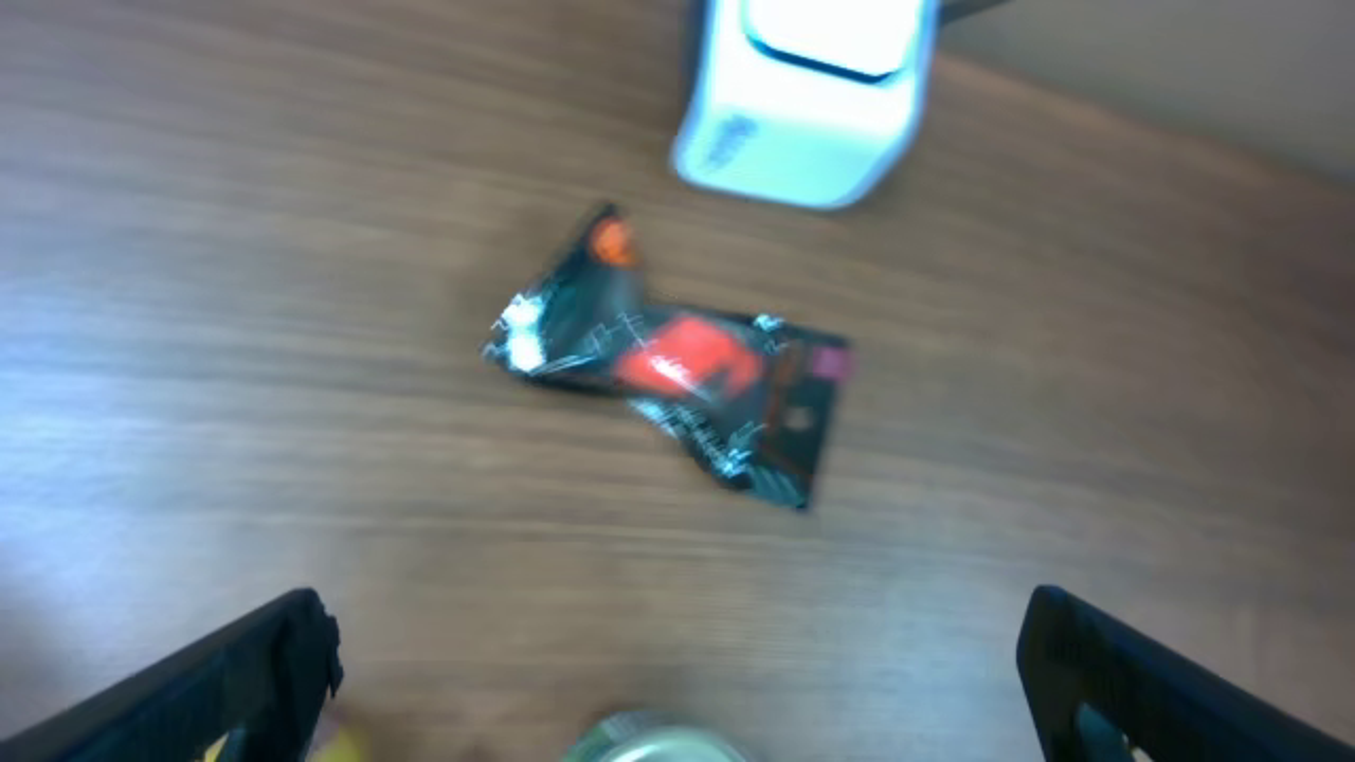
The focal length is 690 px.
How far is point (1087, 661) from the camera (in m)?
0.080
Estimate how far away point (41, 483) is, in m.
0.218
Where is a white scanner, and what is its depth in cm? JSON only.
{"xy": [801, 119], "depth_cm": 27.2}
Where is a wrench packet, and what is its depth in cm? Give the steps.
Pixel: (731, 377)
Opposite edges: (541, 277), (826, 430)
Size in the image = √((826 − 541)² + (430 − 277)²) = 323 px
True size ≈ 13.3 cm
Depth = focal length × true size ÷ size in the image = 690 × 13.3 ÷ 323 = 28.4 cm
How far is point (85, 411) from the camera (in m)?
0.225
